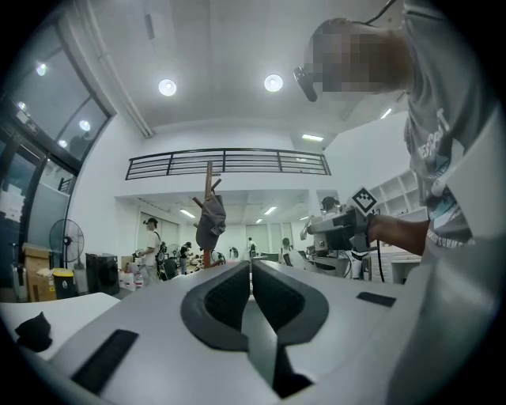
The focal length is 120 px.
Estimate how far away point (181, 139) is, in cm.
311.0
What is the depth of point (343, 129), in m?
3.670
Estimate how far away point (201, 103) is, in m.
2.759
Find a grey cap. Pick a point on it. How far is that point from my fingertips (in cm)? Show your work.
Where the fingertips would meet: pixel (259, 257), depth ~ 11.0 cm
Grey cap: pixel (211, 224), depth ~ 49.8 cm
Ahead = object depth - fingertip depth = 49.8 - 11.0 = 38.8 cm
Right of the fingertips ~ -17.9 cm
Down from the fingertips ~ 3.9 cm
Total distance = sqrt(ahead**2 + right**2 + down**2) = sqrt(38.8**2 + (-17.9)**2 + 3.9**2) = 42.9 cm
